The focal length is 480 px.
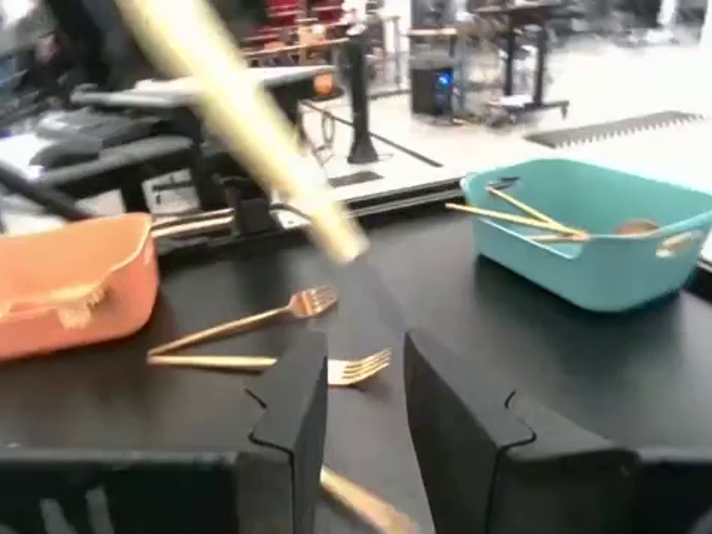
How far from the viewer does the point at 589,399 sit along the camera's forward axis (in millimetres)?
347

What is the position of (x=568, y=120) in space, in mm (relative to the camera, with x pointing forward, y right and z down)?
(4643, 1973, -1363)

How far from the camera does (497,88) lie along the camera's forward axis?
5054mm

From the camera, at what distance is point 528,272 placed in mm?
474

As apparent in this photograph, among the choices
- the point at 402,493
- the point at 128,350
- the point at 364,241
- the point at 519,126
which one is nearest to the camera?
the point at 402,493

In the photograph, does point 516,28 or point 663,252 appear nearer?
point 663,252

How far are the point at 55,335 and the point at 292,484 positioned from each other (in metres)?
0.459

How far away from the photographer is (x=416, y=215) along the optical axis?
2.214 ft

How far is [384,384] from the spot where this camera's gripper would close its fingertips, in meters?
0.278

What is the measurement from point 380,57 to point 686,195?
524.1 cm

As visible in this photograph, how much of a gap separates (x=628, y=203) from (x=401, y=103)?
209.43 inches

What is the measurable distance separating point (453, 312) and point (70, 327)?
0.357 m

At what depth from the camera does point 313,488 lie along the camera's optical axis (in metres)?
0.083

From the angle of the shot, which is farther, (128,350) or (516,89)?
(516,89)

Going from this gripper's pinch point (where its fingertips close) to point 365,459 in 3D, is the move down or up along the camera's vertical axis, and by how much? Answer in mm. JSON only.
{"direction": "down", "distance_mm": 106}

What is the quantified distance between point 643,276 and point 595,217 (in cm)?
14.8

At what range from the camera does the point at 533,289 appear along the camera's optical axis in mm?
483

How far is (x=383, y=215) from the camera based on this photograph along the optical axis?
664 mm

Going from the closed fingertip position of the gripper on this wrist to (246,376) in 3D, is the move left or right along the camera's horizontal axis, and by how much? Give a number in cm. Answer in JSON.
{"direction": "left", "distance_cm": 9.4}

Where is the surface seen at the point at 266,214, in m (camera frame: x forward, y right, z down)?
(0.611, -0.116, -0.067)

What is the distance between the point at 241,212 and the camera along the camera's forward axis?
59.9 cm

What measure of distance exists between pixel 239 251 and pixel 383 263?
0.195m

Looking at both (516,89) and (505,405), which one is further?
(516,89)

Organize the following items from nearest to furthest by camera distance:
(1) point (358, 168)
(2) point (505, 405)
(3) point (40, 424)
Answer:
(2) point (505, 405) < (3) point (40, 424) < (1) point (358, 168)

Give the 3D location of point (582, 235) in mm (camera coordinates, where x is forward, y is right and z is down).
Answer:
(506, 228, -32)

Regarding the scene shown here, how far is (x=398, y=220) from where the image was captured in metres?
0.666

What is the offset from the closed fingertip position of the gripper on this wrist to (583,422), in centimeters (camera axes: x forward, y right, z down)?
(22.0, 14.8, 8.4)
